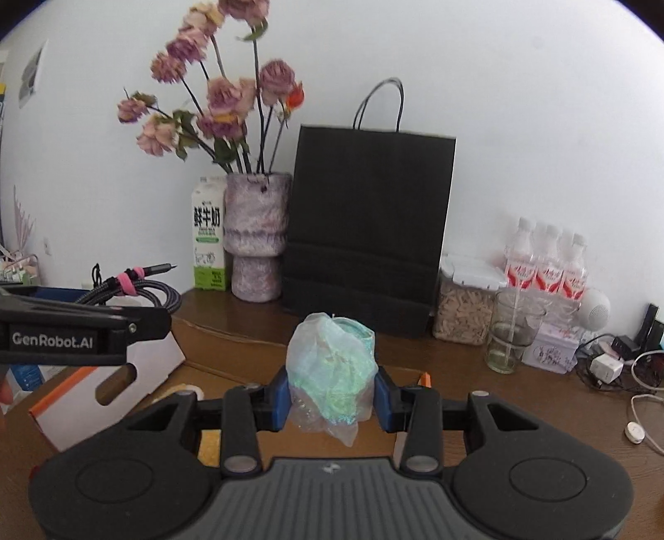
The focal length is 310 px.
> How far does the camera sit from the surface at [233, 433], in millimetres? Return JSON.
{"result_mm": 67}
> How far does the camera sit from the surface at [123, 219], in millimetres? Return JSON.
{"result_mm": 760}
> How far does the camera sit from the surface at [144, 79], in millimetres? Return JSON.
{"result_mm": 574}
